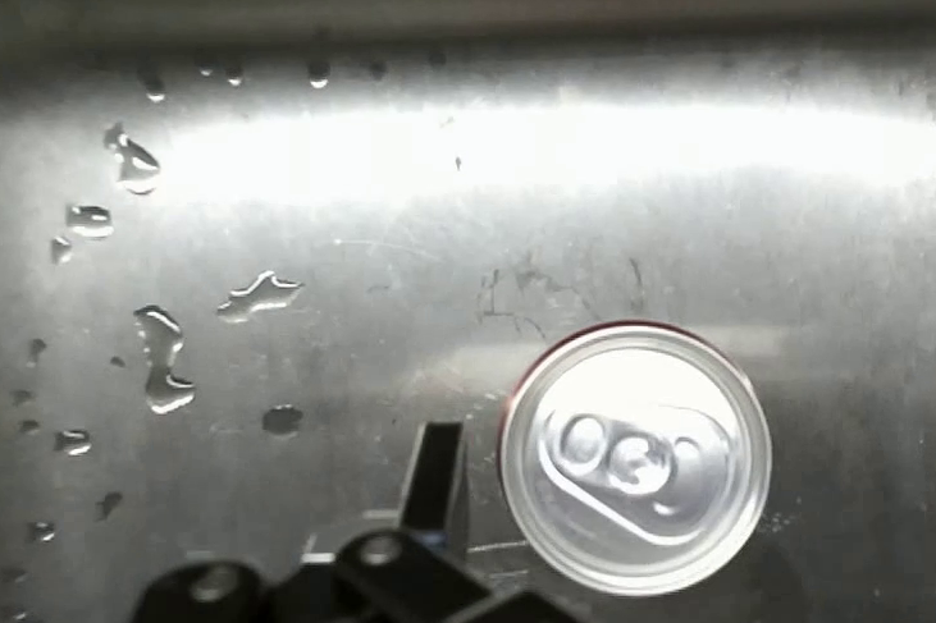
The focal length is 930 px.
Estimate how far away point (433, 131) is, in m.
0.288
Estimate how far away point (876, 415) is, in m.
0.286
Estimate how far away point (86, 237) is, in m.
0.291
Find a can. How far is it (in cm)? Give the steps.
Position in the image: (634, 426)
Endpoints: (499, 438), (769, 479)
Span in the image = sqrt((769 - 499)^2 + (479 - 438)^2) = 273 px
True span ≈ 5.4 cm
Depth = focal length * true span / span in the image = 930 * 5.4 / 273 = 18.4 cm
